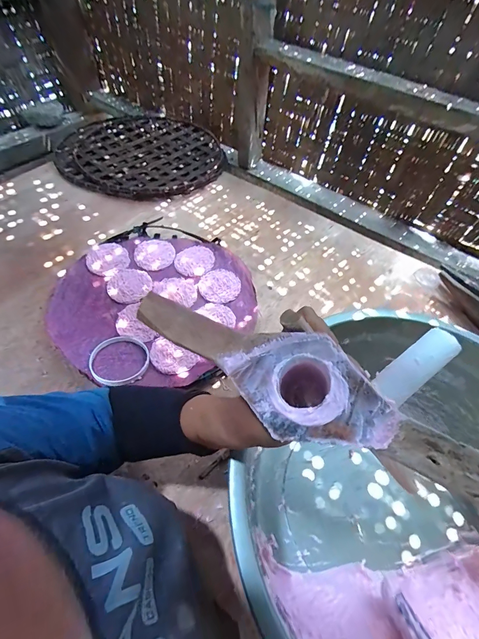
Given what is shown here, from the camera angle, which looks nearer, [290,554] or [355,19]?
[290,554]

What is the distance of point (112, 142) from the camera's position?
2.728 ft

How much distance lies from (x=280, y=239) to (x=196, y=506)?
54.5cm

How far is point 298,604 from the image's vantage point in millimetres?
322

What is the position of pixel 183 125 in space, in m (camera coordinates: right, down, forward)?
(-0.159, -0.548, 0.892)

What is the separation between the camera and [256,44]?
2.110ft

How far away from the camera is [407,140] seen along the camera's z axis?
0.709 metres

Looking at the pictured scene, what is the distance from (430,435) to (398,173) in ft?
2.494

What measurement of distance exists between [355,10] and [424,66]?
17.6 cm

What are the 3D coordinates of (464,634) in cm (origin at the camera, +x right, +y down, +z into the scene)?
(21.0, 29.3, 29.4)

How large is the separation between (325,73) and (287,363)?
66.1 centimetres

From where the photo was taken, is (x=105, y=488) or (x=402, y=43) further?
(x=402, y=43)

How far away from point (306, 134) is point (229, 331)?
2.618ft

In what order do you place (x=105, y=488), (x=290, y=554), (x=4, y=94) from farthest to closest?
(x=4, y=94) → (x=290, y=554) → (x=105, y=488)

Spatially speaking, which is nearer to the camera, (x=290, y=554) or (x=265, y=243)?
(x=290, y=554)

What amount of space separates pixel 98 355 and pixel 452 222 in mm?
820

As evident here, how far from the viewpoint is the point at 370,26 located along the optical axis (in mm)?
629

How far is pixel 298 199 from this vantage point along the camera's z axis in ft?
2.795

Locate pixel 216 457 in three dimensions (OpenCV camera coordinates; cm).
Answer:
(-3.3, 20.0, 45.7)

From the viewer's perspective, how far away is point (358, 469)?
469mm

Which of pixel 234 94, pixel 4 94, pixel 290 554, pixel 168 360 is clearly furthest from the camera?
pixel 4 94

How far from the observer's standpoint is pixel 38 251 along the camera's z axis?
61.6cm

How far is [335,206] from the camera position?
840mm
